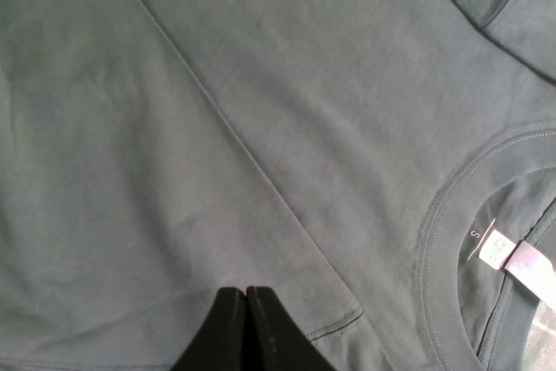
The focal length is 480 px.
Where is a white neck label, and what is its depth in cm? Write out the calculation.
Position in the image: (508, 253)
Edge pixels: (487, 263), (504, 236)
Size in the image = √((504 − 487)² + (263 − 236)²) = 32 px
Actual size ≈ 2.0 cm
Distance = focal length × actual size ÷ size in the image = 480 × 2.0 ÷ 32 = 30.0 cm
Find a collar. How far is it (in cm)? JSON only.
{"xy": [440, 211], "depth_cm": 28.9}
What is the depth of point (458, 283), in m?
0.292
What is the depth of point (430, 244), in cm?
28.8
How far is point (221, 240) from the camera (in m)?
0.272
